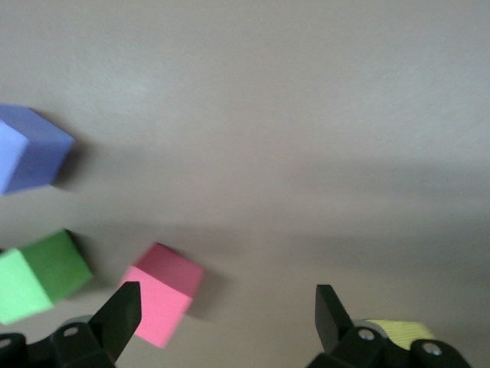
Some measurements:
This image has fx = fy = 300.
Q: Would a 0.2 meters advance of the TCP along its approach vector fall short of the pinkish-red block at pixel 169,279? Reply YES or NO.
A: NO
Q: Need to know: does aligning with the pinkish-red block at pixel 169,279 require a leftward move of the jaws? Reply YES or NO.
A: YES
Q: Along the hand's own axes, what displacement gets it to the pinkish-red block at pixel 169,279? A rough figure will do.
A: 6 centimeters to the left, 3 centimeters down and 10 centimeters forward
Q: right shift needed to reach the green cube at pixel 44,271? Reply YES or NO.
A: NO
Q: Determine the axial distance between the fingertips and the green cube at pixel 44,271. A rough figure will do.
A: 11 centimeters
